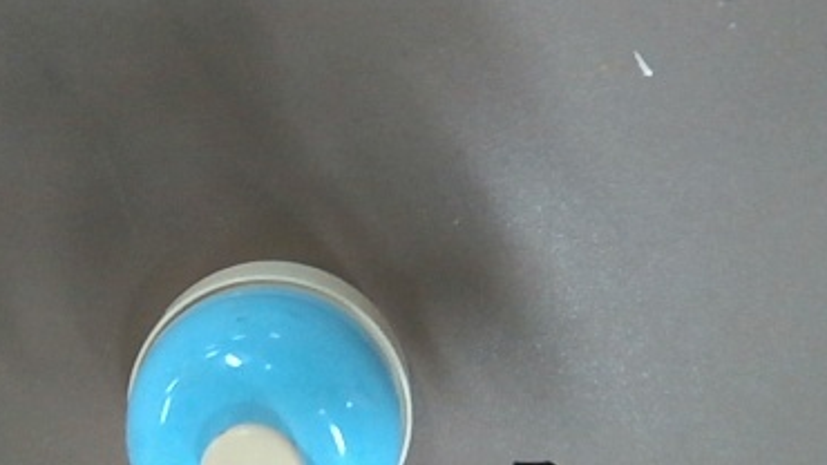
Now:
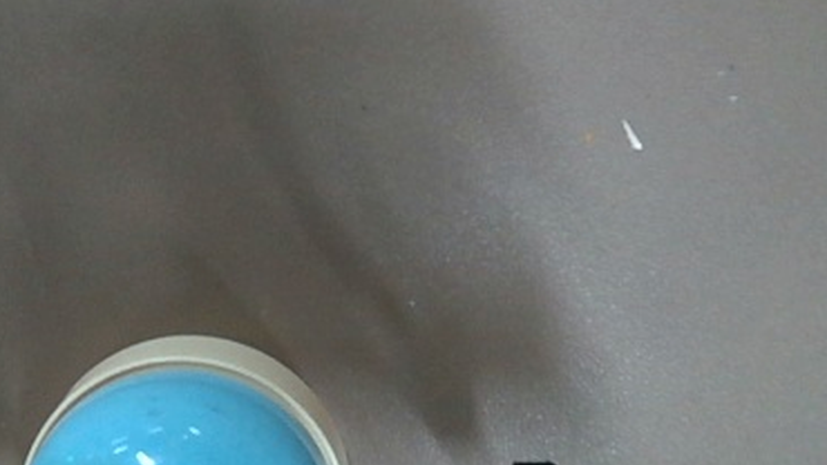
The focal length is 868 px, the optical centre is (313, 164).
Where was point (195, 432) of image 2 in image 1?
[276, 336]
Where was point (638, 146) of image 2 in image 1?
[648, 73]
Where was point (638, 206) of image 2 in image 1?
[651, 127]
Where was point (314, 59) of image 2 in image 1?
[358, 14]
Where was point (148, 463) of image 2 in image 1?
[236, 362]
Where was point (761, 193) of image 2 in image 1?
[761, 109]
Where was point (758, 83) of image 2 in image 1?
[754, 11]
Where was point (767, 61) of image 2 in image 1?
out of view
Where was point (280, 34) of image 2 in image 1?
out of view
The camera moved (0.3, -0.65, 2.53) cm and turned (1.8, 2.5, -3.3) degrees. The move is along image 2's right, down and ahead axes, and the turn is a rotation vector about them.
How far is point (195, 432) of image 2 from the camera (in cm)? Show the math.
Match in image 1: (276, 336)
Lens distortion: small
With the camera's turn undone = (276, 336) rotated by (-1.8, -2.5, 3.3) degrees = (227, 362)
Parallax in y = 362 - 432 = -70 px
Pixels from centre = 362 - 164 = 198 px
Depth = (focal length · move down - pixels from centre · move ahead) / parallax = (868 · (-0.65) - 198 · 2.53) / (-70) = (-564.2 - 500.94) / (-70) = -1065.14 / (-70) = 15.2 cm
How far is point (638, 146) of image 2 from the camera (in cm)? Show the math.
Match in image 1: (648, 73)
Lens distortion: small
With the camera's turn undone = (648, 73) rotated by (-1.8, -2.5, 3.3) degrees = (608, 120)
Parallax in x = 608 - 638 = -30 px
Pixels from centre = 608 - 313 = 295 px
Depth = (focal length · move right - pixels from centre · move ahead) / parallax = (868 · 0.3 - 295 · 2.53) / (-30) = (260.4 - 746.35) / (-30) = -485.95 / (-30) = 16.2 cm
